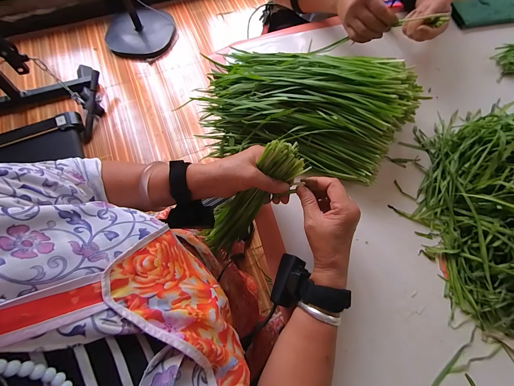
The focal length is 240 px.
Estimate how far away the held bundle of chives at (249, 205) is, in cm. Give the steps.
Edges: (298, 145), (206, 244)
True span ≈ 21.1 cm
Apparent span = √((298 - 206)² + (244 - 145)²) = 135 px
Distance = focal length × true span / apparent span = 240 × 21.1 / 135 = 37.5 cm
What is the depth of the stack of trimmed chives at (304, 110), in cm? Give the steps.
Edges: (190, 100), (414, 113)
True span ≈ 38.7 cm
Apparent span = √((414 - 190)² + (113 - 100)²) = 224 px
Distance = focal length × true span / apparent span = 240 × 38.7 / 224 = 41.5 cm
